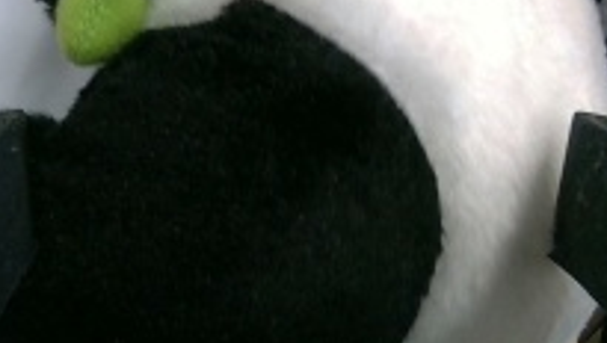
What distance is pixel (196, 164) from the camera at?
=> 10.3 centimetres
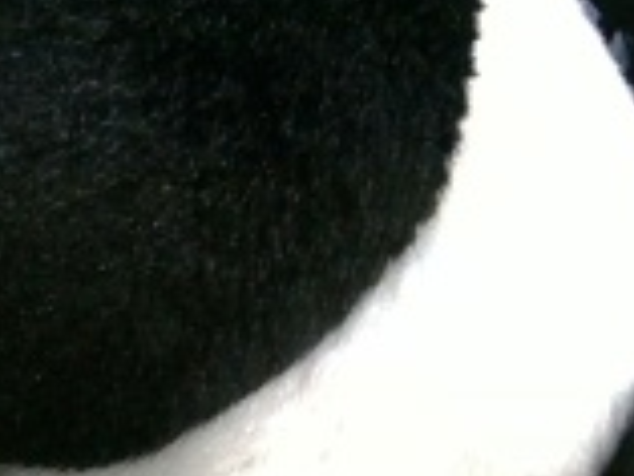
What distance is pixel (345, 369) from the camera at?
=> 7.4 centimetres
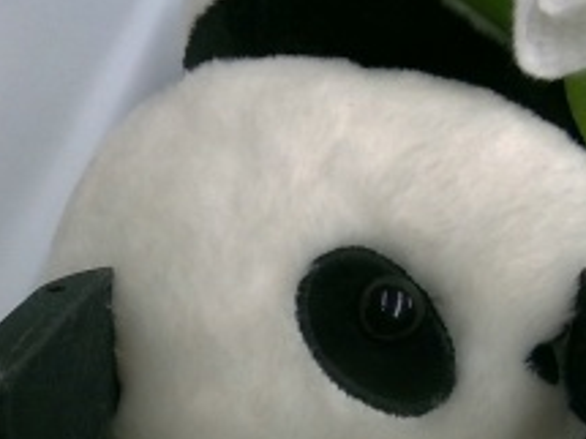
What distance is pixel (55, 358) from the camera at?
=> 7.4 centimetres
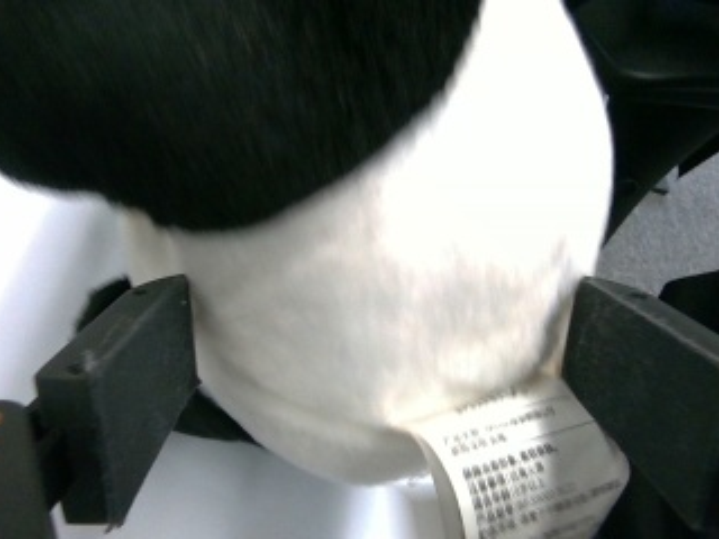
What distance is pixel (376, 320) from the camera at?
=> 10.0 centimetres
